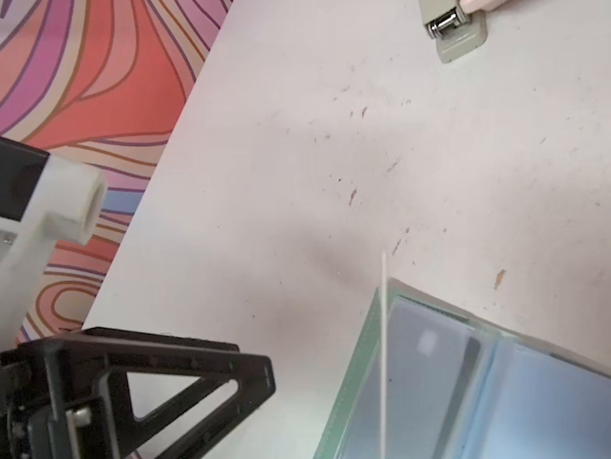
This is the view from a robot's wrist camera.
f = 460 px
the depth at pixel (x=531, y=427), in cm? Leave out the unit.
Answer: 17.4
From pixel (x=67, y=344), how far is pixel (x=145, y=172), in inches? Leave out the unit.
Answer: 18.6
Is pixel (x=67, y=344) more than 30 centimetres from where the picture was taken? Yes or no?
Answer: No
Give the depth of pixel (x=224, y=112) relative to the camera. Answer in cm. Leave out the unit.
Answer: 48.9
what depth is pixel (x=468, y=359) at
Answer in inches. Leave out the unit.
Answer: 8.0
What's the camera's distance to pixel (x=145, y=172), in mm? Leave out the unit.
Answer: 608
